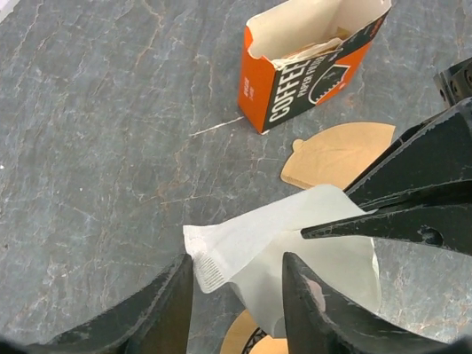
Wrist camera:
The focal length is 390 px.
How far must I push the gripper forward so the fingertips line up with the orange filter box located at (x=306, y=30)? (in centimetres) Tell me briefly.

32.4 cm or so.

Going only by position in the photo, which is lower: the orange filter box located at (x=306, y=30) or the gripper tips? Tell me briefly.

The gripper tips are lower in the photo.

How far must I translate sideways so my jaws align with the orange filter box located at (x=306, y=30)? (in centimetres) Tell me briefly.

For the orange filter box located at (x=306, y=30): 7.3 cm to the right.

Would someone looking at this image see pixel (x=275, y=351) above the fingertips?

No.

